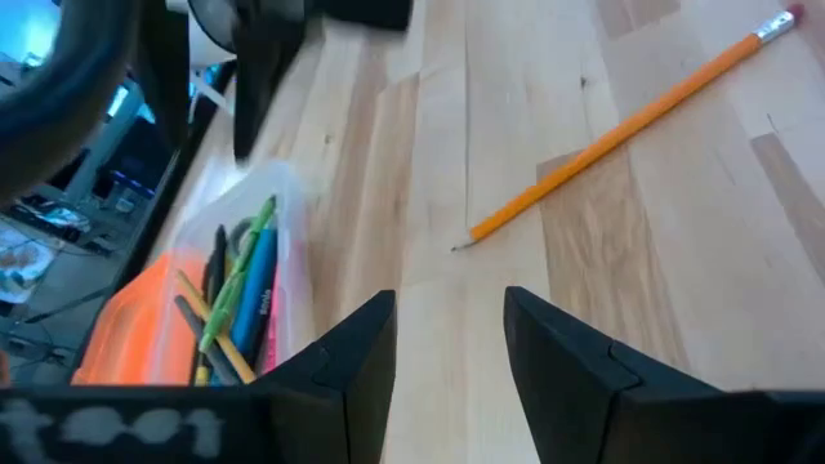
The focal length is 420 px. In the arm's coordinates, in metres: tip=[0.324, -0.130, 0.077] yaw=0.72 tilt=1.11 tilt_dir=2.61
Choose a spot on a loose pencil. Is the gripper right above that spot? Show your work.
Loose pencil: at (619, 129)
Going straight down, the gripper lands at: (557, 397)
Error right in the image ≈ 0.060 m
Error up in the image ≈ 0.119 m
Image right, in the arm's axes = (cos(yaw), sin(yaw)) = (cos(0.72), sin(0.72)) = (0.752, 0.659)
Image up, in the arm's axes = (-sin(yaw), cos(yaw)) = (-0.659, 0.752)
Move = error right × image right + error up × image up = 0.060 × (0.752, 0.659) + 0.119 × (-0.659, 0.752) = (-0.033, 0.129) m
Target = tip + move = (0.324, -0.130) + (-0.033, 0.129) = (0.291, -0.001) m
Distance to move = √((-0.033)² + 0.129²) = 0.133 m
Lined up (within 0.02 m)? 0.133 ≥ 0.02, so no
